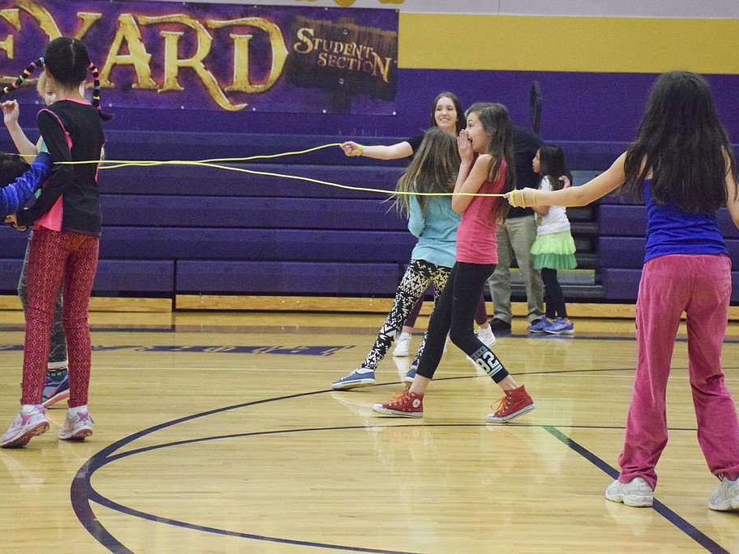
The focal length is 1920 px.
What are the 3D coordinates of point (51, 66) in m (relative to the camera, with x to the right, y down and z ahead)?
(-1.13, -0.75, 6.82)

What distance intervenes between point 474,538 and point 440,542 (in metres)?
0.13

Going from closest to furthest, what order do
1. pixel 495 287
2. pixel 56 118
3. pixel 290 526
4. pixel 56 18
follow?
pixel 290 526
pixel 56 118
pixel 495 287
pixel 56 18

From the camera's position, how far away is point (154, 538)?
16.0 feet

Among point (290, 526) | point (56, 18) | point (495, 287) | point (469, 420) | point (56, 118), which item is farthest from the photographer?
point (56, 18)

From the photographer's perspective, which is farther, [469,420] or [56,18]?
[56,18]

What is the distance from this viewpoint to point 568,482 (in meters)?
6.21

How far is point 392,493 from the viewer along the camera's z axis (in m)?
5.86

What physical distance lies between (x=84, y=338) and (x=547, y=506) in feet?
6.98

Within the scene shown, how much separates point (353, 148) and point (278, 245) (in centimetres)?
782

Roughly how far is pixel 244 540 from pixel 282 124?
1300cm

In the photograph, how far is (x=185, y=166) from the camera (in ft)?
54.0

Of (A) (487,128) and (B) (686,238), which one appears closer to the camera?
(B) (686,238)

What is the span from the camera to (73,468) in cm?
631

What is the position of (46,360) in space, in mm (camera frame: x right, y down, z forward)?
(-1162, 299, 6891)

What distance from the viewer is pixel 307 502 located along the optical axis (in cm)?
561

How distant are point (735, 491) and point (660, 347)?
47cm

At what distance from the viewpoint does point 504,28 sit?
59.0 ft

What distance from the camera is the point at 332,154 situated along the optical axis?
1716 cm

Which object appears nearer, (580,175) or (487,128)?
(487,128)

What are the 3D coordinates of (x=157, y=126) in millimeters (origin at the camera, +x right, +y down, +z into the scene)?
(-1942, -1384, 17572)

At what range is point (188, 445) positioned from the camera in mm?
7057

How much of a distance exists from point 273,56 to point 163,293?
249cm
